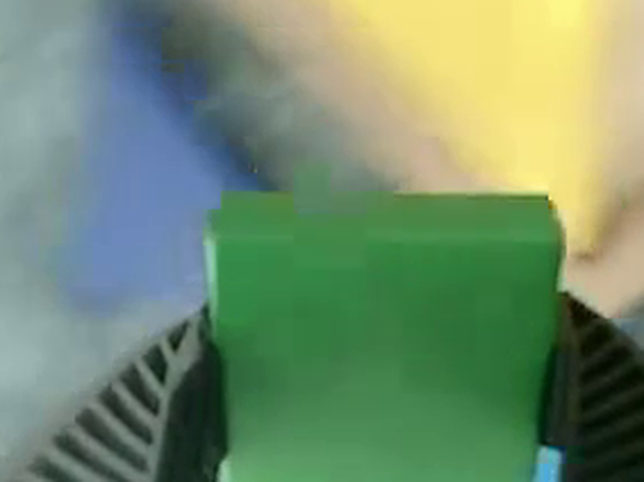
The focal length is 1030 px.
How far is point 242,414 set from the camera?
11.8cm

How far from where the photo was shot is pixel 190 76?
0.167 meters

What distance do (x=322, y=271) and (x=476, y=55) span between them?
0.060 meters

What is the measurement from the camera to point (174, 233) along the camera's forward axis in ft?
0.581

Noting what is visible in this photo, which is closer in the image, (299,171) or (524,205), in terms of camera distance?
(524,205)

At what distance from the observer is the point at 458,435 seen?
0.118 m

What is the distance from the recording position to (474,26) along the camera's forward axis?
153 mm

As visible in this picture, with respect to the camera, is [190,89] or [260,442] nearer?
[260,442]

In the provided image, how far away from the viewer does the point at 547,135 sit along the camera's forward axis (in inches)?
6.21

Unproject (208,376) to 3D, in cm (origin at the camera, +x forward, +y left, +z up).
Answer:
(11.4, 1.2, -1.5)

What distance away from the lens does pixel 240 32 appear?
16.4 cm

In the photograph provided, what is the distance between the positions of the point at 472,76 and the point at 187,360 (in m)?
0.070

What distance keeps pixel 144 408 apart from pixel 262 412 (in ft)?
0.054

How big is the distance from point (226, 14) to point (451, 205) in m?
0.067

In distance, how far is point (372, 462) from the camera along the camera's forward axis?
120 mm

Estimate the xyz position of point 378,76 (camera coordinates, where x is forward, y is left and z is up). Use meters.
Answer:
(0.157, -0.009, 0.025)

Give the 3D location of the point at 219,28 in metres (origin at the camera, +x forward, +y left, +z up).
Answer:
(0.164, 0.016, 0.034)

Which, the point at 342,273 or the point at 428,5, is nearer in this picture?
the point at 342,273

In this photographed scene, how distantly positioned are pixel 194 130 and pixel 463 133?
0.045 meters

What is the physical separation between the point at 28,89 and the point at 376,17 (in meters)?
0.059

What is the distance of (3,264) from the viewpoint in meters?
0.182
